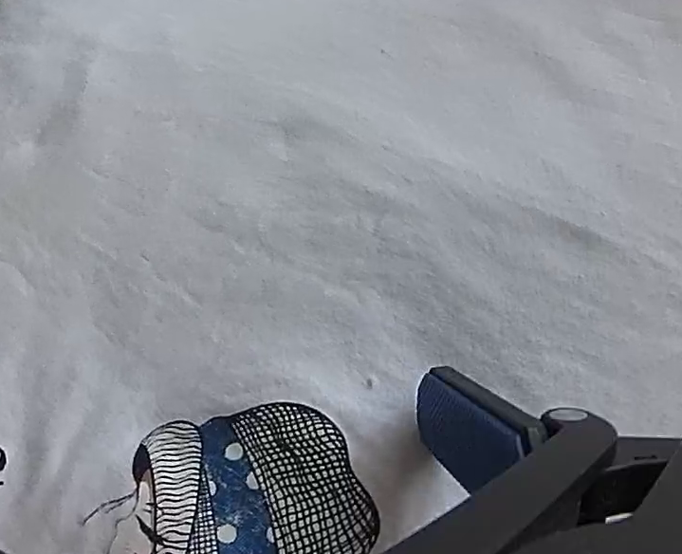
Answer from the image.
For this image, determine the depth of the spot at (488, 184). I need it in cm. About 19.3 centimetres
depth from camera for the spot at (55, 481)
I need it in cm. About 16.8 centimetres
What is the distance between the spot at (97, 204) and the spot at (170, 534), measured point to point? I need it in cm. About 11.6 centimetres
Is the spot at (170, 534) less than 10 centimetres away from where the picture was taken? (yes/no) No
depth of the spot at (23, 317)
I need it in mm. About 201 millimetres
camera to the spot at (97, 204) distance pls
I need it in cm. About 22.2 centimetres
